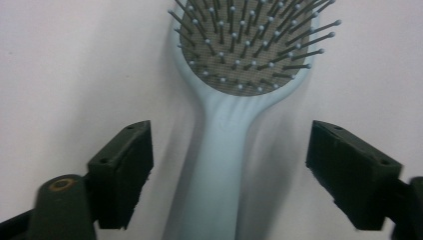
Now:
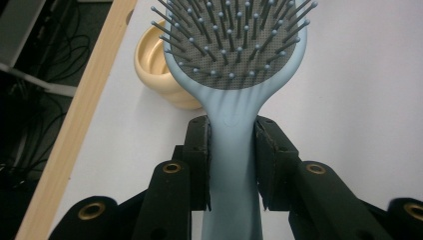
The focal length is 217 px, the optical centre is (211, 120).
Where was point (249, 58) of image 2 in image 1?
moved
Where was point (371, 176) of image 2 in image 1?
out of view
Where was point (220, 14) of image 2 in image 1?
moved
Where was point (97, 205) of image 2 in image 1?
on the gripper
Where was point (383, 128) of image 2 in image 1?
out of view
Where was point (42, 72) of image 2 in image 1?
out of view
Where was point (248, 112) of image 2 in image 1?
moved
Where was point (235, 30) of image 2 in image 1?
moved
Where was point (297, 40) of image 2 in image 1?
moved
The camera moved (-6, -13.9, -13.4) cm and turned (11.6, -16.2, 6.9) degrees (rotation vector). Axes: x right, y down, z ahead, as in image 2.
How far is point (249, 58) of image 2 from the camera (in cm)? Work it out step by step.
Match in image 1: it moved, so can't triangulate
Estimated depth ≈ 9.4 cm
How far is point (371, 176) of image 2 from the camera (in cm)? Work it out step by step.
Match in image 1: out of view, so can't triangulate
Estimated depth ≈ 24.6 cm
